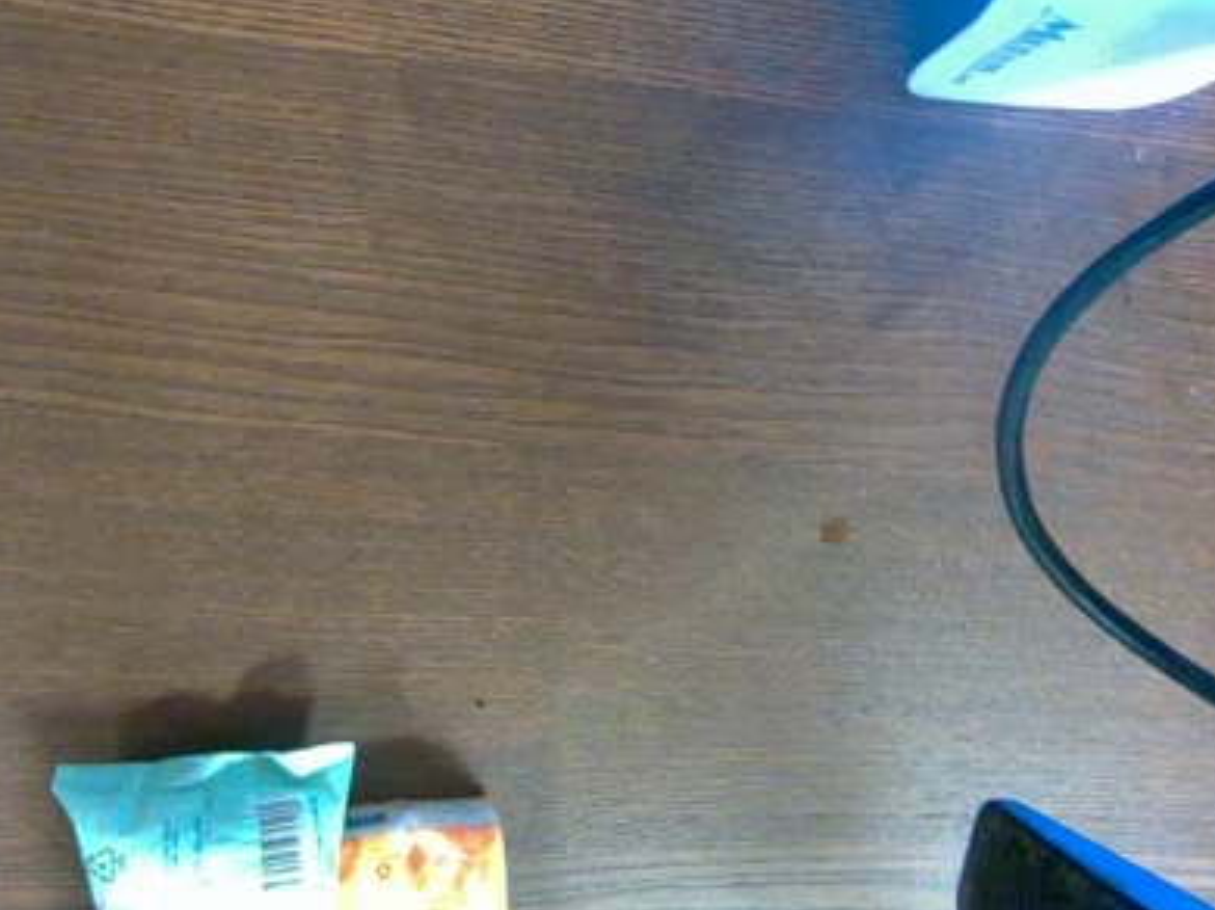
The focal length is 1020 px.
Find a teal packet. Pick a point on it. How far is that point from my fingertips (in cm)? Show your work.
Where the fingertips would meet: at (463, 864), depth ≈ 9.5 cm
Teal packet: at (207, 830), depth ≈ 27.1 cm
Forward = object depth - fingertip depth = 27.1 - 9.5 = 17.6 cm
Right of the fingertips ≈ -7.1 cm
Down from the fingertips ≈ 5.4 cm
Straight-line distance = √(forward² + right² + down²) = √(17.6² + (-7.1)² + 5.4²) = 19.7 cm
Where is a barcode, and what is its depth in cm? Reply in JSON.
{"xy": [285, 805], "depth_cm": 27.7}
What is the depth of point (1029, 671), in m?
0.337
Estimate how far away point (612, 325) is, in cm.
29.9
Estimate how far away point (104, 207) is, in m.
0.274
